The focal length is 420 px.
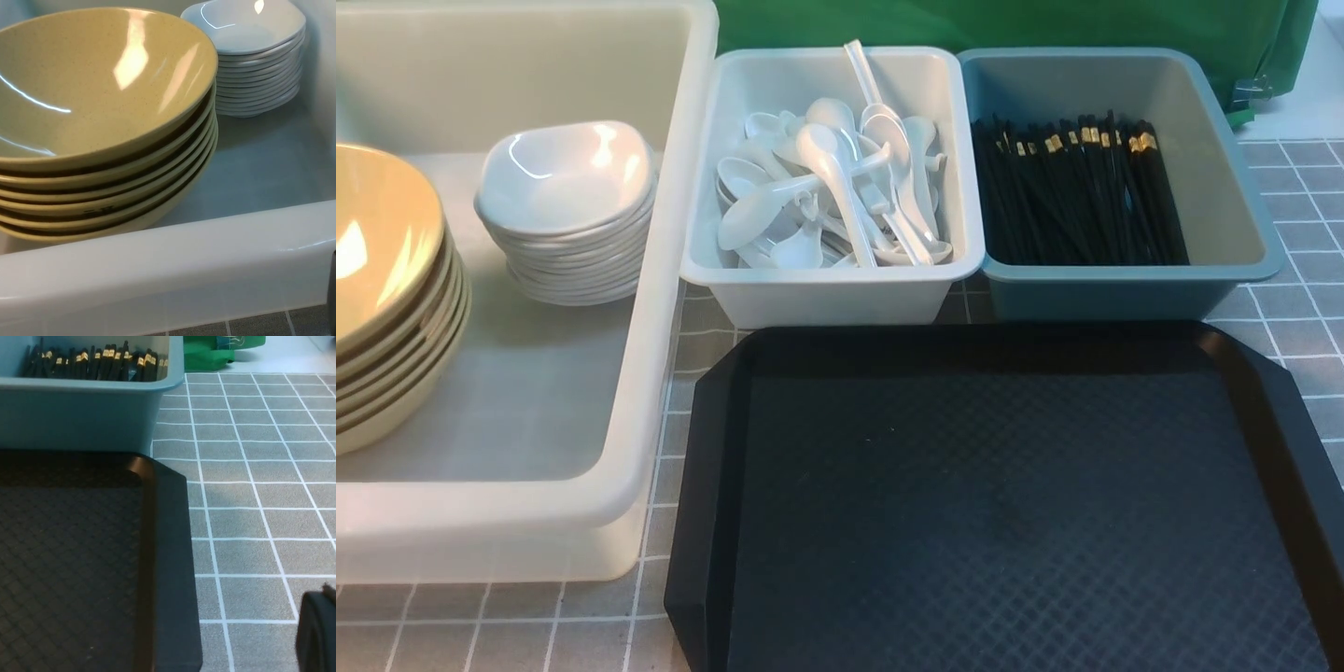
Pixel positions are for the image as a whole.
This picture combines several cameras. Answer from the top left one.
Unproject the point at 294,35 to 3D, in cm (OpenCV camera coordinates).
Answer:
(12.6, -13.1, 41.2)

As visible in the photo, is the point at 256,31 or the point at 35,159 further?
the point at 256,31

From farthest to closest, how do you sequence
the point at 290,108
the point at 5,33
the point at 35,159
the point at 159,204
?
1. the point at 290,108
2. the point at 5,33
3. the point at 159,204
4. the point at 35,159

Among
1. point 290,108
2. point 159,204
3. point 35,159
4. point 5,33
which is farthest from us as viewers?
point 290,108

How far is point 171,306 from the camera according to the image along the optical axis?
0.939ft

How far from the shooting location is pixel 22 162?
25.7 cm

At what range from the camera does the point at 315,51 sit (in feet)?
1.45

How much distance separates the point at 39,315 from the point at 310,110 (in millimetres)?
372

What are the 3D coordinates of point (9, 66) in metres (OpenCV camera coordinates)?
(-0.141, -0.091, 0.396)

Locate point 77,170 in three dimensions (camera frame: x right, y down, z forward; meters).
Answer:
(-0.056, 0.001, 0.271)

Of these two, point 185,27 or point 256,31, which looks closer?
point 185,27

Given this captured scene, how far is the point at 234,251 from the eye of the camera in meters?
0.21

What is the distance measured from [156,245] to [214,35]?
1.031ft

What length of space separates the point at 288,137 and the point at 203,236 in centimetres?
28.3

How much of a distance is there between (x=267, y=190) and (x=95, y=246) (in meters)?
0.23

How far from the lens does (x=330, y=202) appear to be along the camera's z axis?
0.705 feet

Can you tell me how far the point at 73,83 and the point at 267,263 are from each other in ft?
0.93

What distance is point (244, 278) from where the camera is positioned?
8.33 inches

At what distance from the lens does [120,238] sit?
0.22 metres

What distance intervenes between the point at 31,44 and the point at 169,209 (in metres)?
0.21

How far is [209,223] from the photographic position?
0.22 meters

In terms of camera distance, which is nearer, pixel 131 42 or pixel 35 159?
pixel 35 159

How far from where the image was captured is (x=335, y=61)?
1.307 ft
